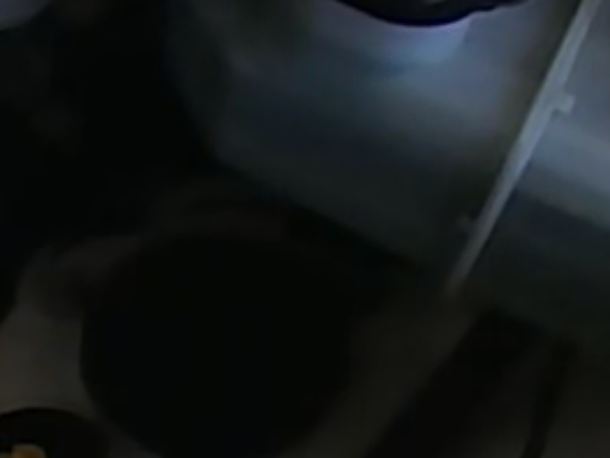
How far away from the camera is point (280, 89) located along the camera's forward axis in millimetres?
370

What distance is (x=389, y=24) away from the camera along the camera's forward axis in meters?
0.343

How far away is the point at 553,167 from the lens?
1.134 feet

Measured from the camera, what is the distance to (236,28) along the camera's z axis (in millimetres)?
372

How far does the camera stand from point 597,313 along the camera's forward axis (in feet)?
1.275

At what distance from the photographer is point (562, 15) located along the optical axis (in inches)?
14.13

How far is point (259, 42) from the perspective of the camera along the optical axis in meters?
0.365

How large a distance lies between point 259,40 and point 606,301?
11.6 centimetres

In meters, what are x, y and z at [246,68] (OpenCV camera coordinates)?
(-0.016, -0.043, 0.372)

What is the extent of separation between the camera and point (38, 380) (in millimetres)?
483

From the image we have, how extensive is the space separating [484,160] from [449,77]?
0.076 ft

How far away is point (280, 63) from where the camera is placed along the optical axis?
0.364m

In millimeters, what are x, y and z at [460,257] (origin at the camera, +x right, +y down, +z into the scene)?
(41, 8, 379)

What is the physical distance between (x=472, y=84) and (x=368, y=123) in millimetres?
31

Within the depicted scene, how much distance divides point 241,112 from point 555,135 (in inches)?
3.48

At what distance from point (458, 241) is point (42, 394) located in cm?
17.5

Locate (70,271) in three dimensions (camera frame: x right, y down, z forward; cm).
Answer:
(-8.8, 1.6, 51.5)
